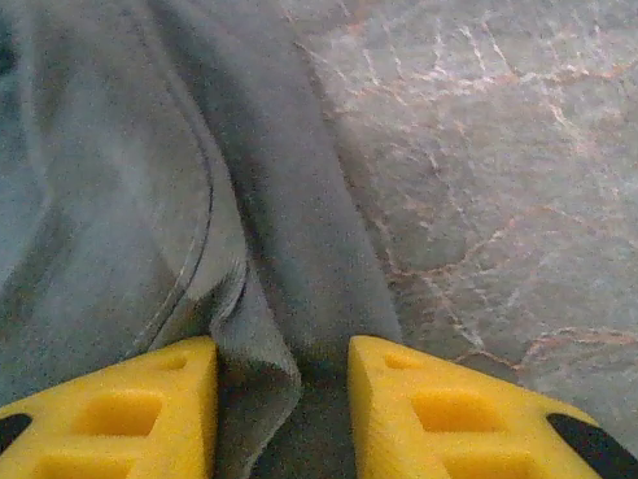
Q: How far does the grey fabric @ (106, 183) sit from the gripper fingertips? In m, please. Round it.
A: 0.05 metres.
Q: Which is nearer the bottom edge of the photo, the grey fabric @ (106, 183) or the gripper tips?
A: The gripper tips.
